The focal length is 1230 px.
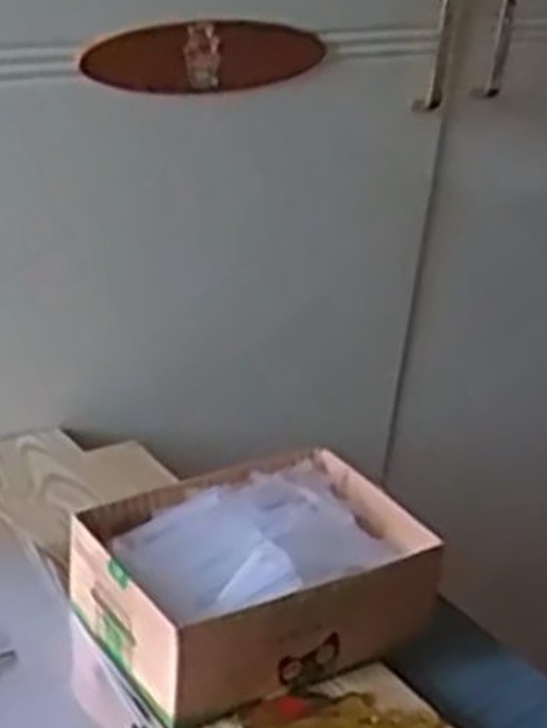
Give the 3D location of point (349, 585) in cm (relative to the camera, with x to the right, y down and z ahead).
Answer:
(4.2, 12.4, 68.3)

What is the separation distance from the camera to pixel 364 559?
726 mm

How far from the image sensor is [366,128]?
1.061 metres

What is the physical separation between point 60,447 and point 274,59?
32.5 cm

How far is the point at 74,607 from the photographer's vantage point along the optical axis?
73.1 cm

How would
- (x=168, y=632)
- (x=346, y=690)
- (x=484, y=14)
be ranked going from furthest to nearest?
(x=484, y=14)
(x=346, y=690)
(x=168, y=632)

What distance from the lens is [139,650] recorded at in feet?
2.188

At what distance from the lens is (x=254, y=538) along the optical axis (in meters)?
0.696

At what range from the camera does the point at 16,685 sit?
0.681 meters

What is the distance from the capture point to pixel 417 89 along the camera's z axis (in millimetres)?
997

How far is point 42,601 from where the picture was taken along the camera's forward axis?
73.7cm

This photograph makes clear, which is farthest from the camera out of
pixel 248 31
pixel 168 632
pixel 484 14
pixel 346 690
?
pixel 484 14

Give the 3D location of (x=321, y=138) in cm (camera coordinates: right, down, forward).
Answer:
(4.3, -19.9, 109.8)

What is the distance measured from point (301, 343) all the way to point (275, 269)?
0.089 metres

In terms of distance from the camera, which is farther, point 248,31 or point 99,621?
point 248,31

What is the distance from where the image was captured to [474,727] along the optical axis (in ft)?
2.387

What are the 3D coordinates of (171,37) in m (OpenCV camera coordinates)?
(-0.070, -0.223, 0.846)

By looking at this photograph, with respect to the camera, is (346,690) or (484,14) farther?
(484,14)

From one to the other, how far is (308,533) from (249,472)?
55 millimetres

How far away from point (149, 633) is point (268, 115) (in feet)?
1.955

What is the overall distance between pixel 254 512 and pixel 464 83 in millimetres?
486

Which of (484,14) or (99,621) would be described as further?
(484,14)

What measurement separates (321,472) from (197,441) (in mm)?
641
